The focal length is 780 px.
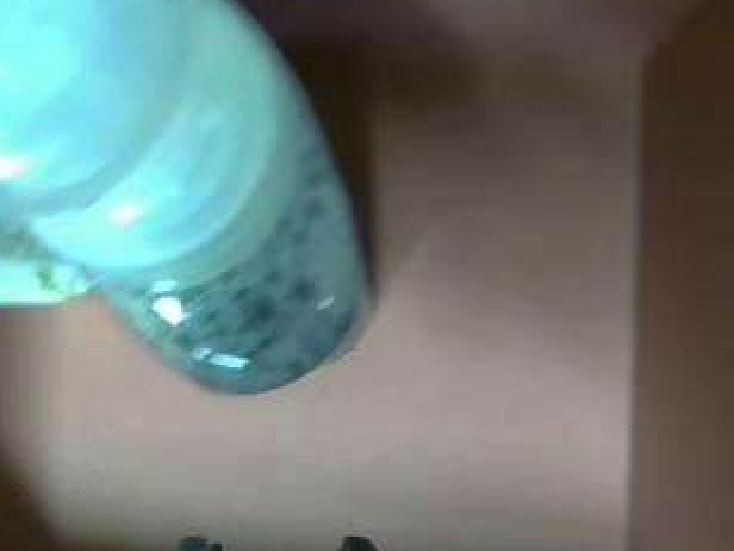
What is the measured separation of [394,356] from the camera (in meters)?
0.221

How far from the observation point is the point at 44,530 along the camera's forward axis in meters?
0.218

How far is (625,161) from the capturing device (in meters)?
0.224

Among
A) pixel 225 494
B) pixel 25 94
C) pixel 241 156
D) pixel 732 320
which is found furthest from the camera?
pixel 225 494

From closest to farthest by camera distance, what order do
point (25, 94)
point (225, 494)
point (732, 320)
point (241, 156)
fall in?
point (25, 94) < point (241, 156) < point (732, 320) < point (225, 494)

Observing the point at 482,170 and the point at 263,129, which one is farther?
the point at 482,170

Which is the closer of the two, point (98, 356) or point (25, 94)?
point (25, 94)

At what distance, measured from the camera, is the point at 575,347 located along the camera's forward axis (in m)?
0.220

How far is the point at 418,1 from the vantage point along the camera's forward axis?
0.621ft

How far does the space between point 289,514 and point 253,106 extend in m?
0.136

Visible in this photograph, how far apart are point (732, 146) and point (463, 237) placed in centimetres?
7.8

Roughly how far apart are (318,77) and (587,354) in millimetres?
108

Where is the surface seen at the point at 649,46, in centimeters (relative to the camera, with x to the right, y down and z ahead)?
(7.2, -5.9, 21.3)

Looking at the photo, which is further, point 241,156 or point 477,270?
point 477,270

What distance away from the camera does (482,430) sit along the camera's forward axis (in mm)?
220

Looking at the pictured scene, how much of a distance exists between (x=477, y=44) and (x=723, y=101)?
71 millimetres

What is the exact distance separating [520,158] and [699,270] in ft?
0.216

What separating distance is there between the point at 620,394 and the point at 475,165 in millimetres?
74

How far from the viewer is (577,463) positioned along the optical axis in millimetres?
218

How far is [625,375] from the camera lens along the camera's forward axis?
21.9 centimetres

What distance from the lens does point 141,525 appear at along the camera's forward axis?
0.716 ft

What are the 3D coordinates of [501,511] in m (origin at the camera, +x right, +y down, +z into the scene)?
(0.037, 0.066, 0.218)

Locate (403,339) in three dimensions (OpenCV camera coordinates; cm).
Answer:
(1.0, 1.8, 22.2)
